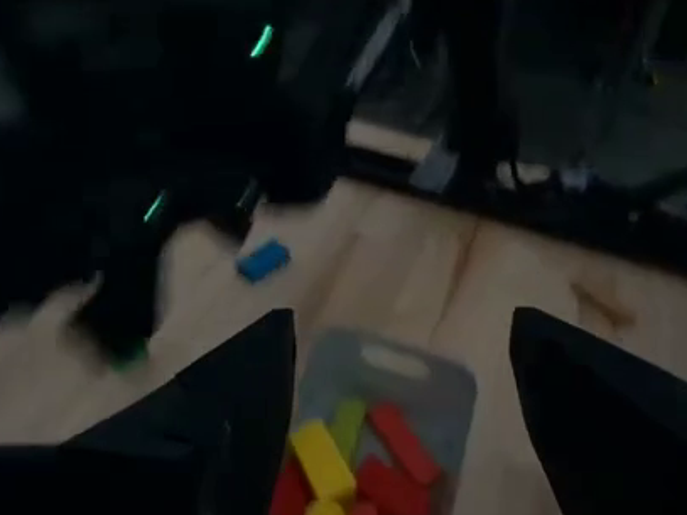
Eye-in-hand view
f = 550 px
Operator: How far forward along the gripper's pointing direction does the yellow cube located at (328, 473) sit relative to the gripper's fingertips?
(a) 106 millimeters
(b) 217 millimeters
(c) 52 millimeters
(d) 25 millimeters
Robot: (b)
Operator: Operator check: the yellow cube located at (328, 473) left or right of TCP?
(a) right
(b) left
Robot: (b)
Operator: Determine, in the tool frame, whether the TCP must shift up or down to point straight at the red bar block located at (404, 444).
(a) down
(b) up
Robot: (a)
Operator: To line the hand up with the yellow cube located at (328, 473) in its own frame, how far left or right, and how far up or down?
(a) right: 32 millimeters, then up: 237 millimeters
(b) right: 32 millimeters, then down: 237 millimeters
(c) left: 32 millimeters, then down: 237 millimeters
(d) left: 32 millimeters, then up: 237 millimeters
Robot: (c)
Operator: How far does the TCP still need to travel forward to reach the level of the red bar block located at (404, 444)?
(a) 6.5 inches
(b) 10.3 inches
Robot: (b)
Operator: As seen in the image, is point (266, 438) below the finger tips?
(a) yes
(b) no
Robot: (a)
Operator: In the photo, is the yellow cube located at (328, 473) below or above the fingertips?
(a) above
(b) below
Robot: (b)
